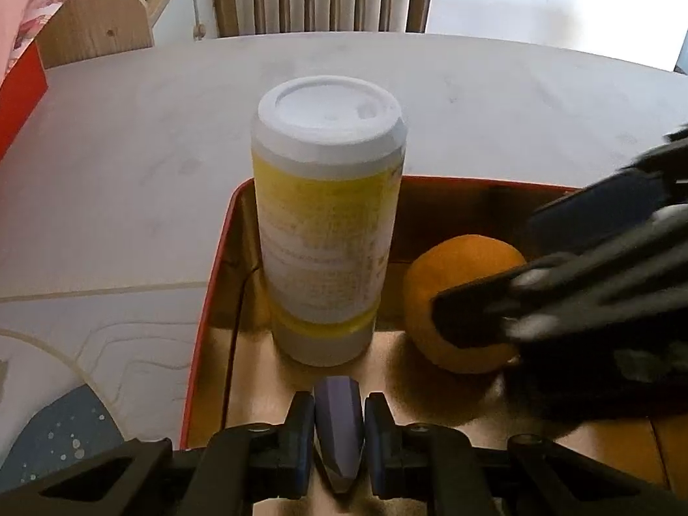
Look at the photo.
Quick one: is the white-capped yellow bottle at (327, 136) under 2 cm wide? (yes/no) no
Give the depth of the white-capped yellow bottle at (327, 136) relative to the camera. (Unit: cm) 12.2
